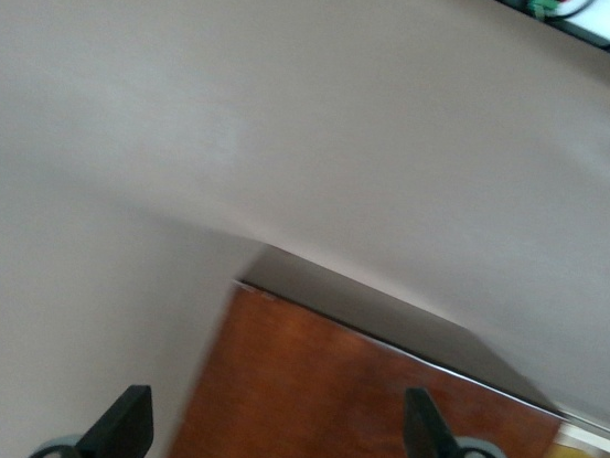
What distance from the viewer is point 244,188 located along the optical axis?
50.7cm

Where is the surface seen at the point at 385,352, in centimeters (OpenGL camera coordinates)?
(5.6, -8.7, -29.7)

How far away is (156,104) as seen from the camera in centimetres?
50.2

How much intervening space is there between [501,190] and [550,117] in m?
0.099

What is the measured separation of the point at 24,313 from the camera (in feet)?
1.708

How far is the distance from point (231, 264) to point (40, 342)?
0.261 metres

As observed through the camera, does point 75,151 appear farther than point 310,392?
Yes

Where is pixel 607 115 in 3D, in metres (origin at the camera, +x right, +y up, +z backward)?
(0.348, 0.131, -0.495)

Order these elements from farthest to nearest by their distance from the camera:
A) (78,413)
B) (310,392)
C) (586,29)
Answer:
(78,413) → (586,29) → (310,392)

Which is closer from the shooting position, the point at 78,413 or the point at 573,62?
the point at 573,62

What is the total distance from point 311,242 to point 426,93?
0.217 meters

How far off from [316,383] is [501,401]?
132 millimetres

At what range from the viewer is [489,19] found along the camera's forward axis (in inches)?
19.34

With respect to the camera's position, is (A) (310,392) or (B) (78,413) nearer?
(A) (310,392)

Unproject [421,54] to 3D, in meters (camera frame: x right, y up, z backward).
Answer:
(0.133, 0.199, -0.495)

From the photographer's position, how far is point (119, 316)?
51.9 centimetres

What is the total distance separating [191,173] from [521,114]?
390 mm

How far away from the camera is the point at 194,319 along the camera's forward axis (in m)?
0.518

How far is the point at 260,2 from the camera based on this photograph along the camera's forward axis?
1.620 feet

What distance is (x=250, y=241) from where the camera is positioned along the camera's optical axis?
51.0 centimetres

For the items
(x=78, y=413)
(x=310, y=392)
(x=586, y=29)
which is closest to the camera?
(x=310, y=392)

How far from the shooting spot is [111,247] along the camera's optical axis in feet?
1.686

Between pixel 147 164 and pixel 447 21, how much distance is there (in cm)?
38.3
